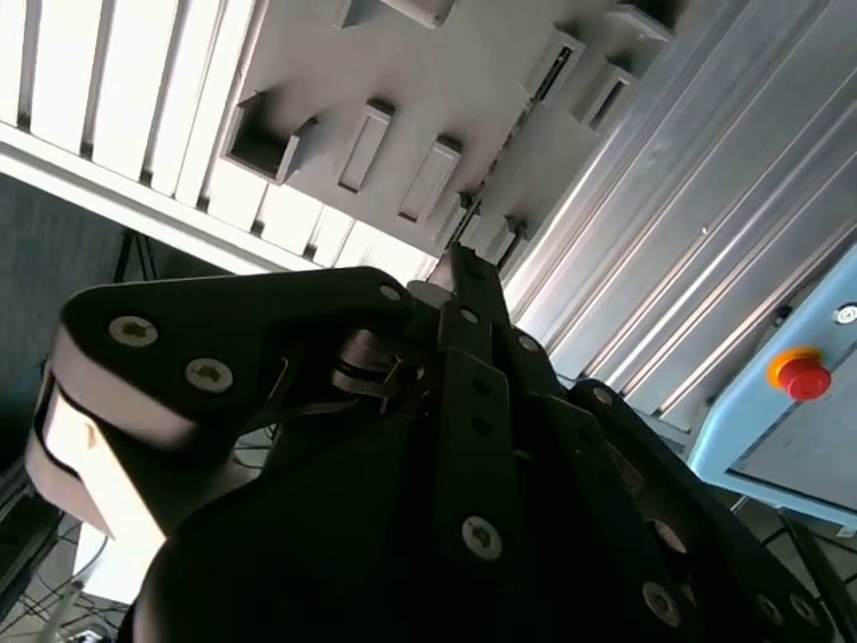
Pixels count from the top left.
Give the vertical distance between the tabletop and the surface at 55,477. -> Relative to the tabletop, the height of the surface at 55,477 is 0.286 metres.
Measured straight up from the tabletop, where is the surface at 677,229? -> The surface at 677,229 is 0.000 metres above the tabletop.
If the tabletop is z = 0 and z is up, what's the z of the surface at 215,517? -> Measured up from the tabletop, the surface at 215,517 is at 0.304 metres.
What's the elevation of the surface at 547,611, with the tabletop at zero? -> Relative to the tabletop, the height of the surface at 547,611 is 0.305 metres.
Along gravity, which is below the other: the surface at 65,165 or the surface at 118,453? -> The one that's lower is the surface at 65,165.
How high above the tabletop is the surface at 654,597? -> Relative to the tabletop, the height of the surface at 654,597 is 0.302 metres.
